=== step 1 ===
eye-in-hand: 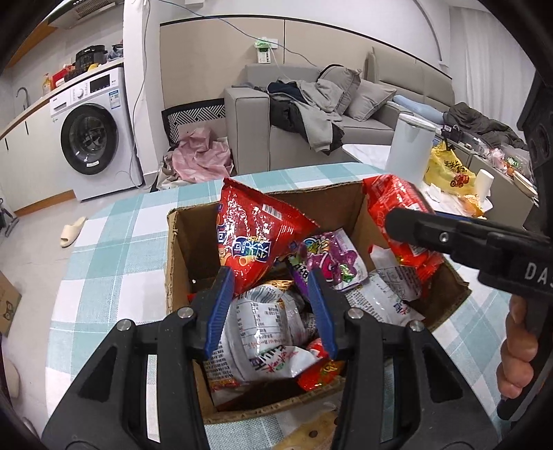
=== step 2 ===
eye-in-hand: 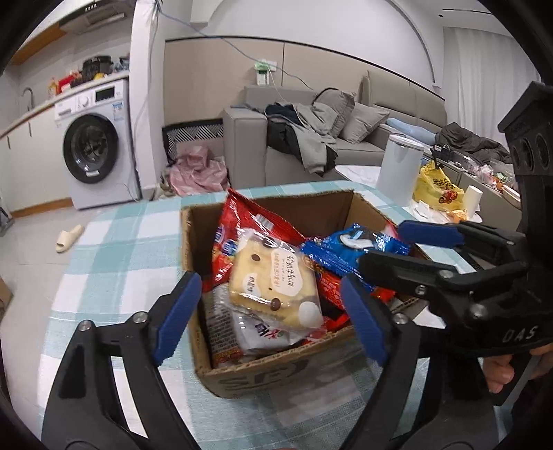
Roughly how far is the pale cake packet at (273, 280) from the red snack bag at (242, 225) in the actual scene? 67 mm
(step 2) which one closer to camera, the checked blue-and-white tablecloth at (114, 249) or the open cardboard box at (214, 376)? the open cardboard box
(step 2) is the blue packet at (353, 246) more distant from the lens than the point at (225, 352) yes
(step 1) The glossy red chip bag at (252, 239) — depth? 152 mm
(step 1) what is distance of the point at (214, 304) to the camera 87 mm
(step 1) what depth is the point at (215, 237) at 190 mm
